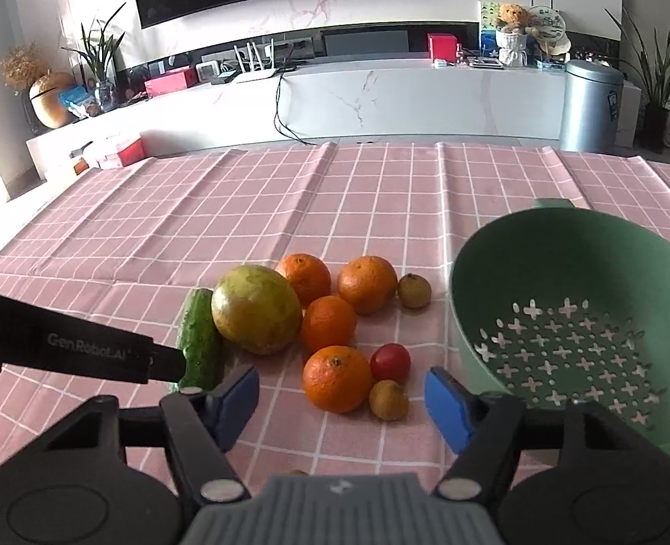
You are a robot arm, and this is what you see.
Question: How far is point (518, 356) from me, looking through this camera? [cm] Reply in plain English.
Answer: Point (518, 356) is at a depth of 27.1 centimeters.

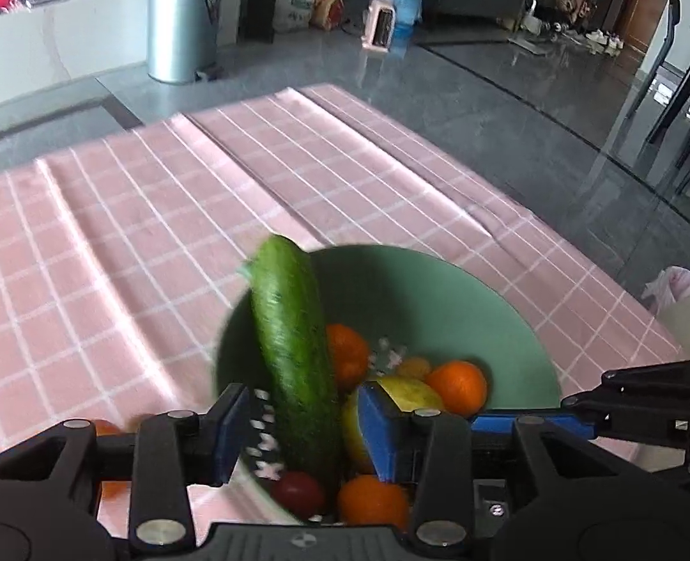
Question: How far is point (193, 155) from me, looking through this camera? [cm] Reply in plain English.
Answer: Point (193, 155) is at a depth of 47.1 centimeters.

